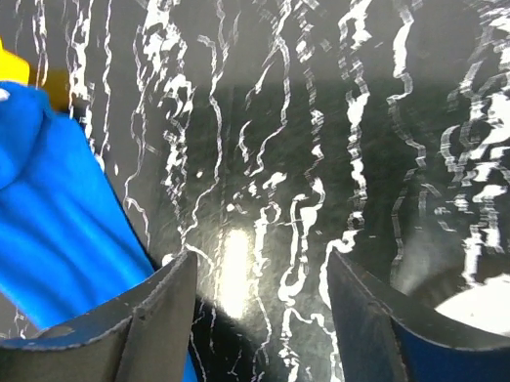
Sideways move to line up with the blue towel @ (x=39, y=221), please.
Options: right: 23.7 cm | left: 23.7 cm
left: 23.7 cm
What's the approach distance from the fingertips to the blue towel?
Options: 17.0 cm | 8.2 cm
17.0 cm
